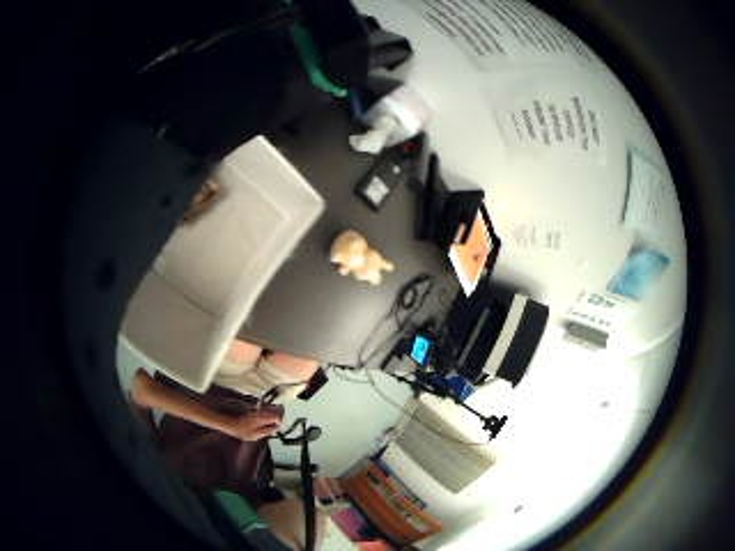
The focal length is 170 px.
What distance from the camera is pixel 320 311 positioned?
1.383 feet

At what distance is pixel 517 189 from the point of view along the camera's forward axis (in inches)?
16.42

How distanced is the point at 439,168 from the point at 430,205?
0.536ft

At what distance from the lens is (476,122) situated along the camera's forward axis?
1.034ft

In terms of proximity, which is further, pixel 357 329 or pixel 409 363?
pixel 409 363

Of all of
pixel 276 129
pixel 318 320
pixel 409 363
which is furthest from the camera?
pixel 409 363

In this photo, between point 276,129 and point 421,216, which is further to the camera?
point 421,216

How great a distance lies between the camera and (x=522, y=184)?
39.0 cm

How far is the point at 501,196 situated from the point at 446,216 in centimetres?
21.6

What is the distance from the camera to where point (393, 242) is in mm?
516

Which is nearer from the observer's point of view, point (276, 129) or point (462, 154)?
point (276, 129)

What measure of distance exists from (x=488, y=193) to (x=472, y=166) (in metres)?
0.129

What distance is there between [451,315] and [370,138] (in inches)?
42.61

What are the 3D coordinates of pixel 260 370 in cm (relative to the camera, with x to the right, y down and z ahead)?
(-39.5, 37.2, 47.9)

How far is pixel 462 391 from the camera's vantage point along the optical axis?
1.660 meters

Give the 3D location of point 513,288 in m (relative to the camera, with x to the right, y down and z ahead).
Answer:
(1.000, 0.162, 1.015)

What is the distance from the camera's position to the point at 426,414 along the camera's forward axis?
2.043 m

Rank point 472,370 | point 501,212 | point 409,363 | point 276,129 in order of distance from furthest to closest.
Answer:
point 472,370 → point 409,363 → point 501,212 → point 276,129

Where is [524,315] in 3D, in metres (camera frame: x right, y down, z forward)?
(0.875, 0.291, 0.768)

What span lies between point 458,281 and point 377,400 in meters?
1.966

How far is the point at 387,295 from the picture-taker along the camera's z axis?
54.1 centimetres

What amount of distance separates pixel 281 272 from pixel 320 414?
1.870 m

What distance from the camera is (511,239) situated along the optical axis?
0.644 meters
